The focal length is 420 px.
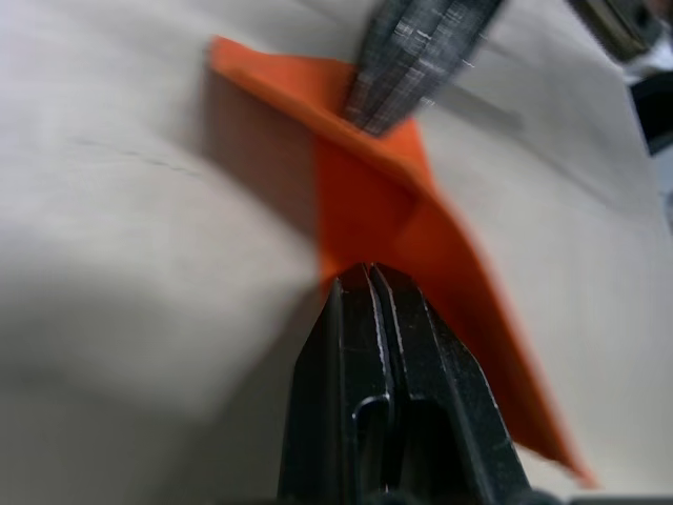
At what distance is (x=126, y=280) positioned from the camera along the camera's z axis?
7.9 cm

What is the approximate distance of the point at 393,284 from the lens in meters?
0.08

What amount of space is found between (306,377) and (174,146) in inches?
2.50

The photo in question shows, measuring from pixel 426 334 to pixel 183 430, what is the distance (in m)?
0.04

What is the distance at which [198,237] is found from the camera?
0.295ft

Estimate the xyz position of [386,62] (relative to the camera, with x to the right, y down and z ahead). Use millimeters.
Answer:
(13, -49, 107)

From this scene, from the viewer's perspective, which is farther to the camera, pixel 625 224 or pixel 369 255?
pixel 625 224

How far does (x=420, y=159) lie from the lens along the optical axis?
0.13 meters

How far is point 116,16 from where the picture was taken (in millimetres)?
104

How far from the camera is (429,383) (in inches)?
2.39

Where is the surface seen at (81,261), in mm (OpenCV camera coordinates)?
(-48, 2, 77)

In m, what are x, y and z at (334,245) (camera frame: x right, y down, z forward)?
(0.000, -0.001, 0.099)

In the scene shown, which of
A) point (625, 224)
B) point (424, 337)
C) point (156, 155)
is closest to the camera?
point (424, 337)

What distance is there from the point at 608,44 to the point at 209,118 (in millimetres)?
120

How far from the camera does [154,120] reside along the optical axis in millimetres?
96

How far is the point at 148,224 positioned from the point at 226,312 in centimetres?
2.4

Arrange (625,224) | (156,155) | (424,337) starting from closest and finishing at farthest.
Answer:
(424,337) → (156,155) → (625,224)

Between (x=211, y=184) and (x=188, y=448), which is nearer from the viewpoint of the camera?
(x=188, y=448)

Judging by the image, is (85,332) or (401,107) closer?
(85,332)

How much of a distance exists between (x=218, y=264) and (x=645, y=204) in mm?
180

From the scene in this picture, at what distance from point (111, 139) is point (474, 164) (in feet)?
0.36

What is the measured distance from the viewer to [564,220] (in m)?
0.15

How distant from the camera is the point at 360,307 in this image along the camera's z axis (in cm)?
7.2
